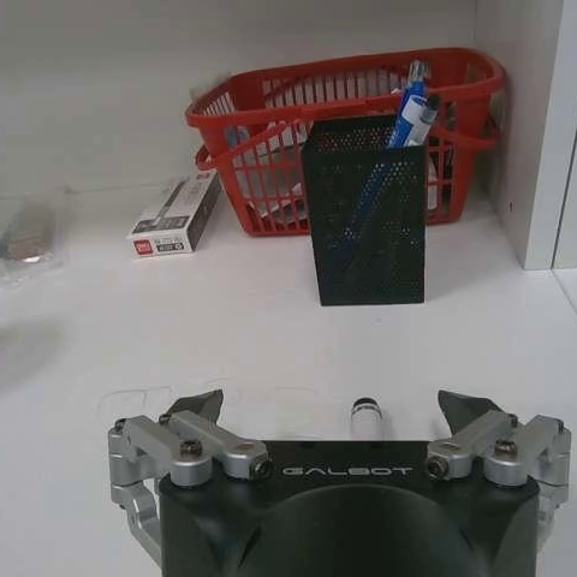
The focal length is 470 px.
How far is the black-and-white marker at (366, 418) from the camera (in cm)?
23.5
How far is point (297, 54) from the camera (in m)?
0.484
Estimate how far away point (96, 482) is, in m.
0.237
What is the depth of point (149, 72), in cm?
51.0
